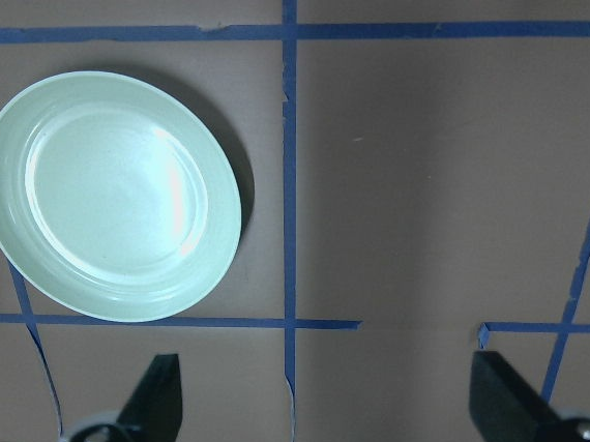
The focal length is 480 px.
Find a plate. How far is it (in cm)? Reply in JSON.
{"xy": [110, 197], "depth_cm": 37.9}
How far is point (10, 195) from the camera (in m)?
0.372
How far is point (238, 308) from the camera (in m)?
0.424
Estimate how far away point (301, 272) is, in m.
0.406
